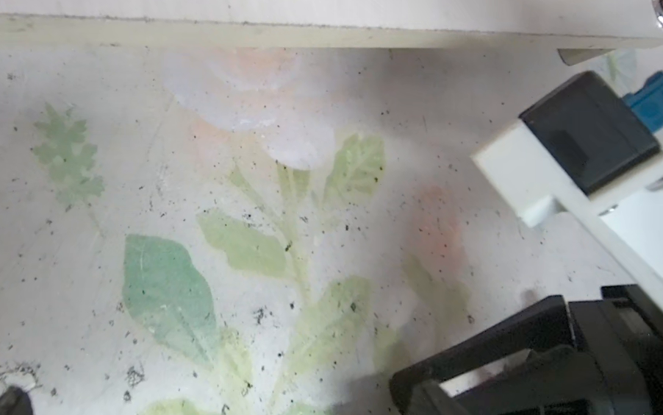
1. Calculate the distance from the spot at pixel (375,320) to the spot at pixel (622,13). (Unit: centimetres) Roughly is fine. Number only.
25
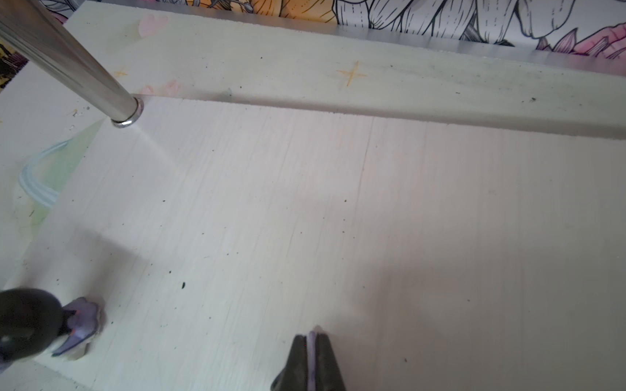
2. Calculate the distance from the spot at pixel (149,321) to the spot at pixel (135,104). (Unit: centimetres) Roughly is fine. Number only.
17
